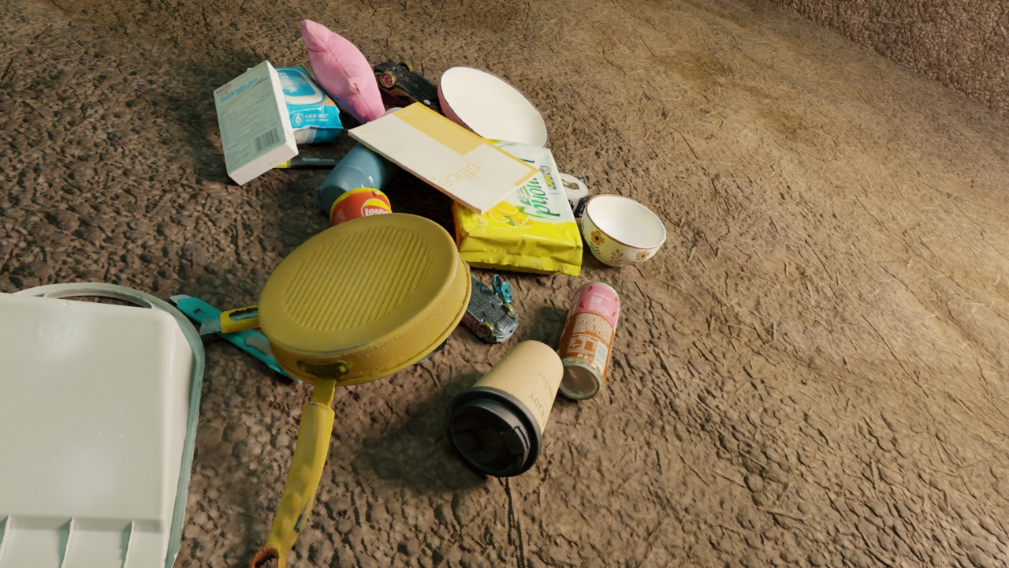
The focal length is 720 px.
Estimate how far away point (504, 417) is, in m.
0.639
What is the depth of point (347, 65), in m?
0.971
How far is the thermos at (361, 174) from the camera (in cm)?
93.1
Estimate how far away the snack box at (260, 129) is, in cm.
89.4
